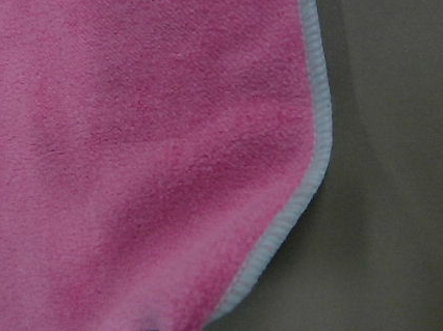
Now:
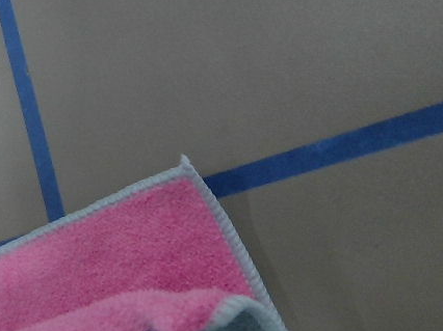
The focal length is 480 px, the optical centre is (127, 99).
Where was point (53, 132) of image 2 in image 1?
out of view
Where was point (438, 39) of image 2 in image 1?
out of view
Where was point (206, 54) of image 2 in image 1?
out of view
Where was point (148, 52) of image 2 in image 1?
out of view
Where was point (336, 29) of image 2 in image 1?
out of view
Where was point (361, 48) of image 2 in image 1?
out of view
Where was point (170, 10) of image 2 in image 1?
out of view
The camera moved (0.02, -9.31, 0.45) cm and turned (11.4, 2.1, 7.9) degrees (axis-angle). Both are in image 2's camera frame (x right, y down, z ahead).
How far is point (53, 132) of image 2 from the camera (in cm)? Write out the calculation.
In image 1: out of view, so can't triangulate
Depth by eye ≈ 24.3 cm
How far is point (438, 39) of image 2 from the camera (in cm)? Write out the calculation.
In image 1: out of view, so can't triangulate
Depth by eye ≈ 17.4 cm
